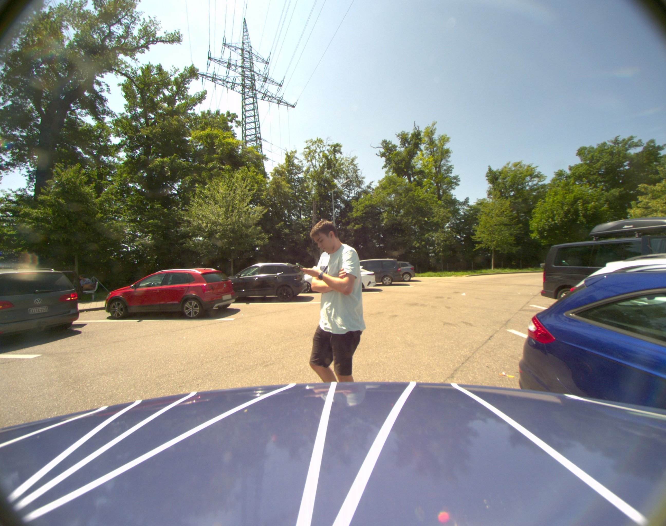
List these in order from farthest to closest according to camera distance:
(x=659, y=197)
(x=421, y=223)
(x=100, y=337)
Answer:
1. (x=421, y=223)
2. (x=659, y=197)
3. (x=100, y=337)

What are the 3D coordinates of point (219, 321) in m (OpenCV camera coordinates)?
(-3.45, 1.68, 7.02)

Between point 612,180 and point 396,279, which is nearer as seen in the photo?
point 396,279

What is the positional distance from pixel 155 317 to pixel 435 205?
30.3 meters

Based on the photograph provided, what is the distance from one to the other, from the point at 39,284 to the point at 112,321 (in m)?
1.88

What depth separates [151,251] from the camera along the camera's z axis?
19.5m

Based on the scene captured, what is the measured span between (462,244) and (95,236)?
39552mm

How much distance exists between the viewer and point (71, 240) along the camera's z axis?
11.3m

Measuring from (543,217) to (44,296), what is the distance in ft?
119

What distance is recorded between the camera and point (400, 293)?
460 inches

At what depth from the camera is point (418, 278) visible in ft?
65.1

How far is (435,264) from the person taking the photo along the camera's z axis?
32723 millimetres

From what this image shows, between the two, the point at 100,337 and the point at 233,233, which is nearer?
the point at 100,337

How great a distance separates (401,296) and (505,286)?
280 inches

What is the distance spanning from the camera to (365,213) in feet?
92.1

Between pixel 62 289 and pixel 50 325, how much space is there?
924mm

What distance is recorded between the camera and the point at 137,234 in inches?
803

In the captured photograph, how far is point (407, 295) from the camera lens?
1105 cm

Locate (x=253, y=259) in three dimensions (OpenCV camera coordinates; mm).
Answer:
(-7457, -610, 21623)

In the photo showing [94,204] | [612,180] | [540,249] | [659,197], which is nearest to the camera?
[94,204]

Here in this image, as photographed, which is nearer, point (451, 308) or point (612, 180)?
point (451, 308)

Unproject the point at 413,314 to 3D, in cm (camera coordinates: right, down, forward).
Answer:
(242, 151, 720)

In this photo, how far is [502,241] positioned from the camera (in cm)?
2730
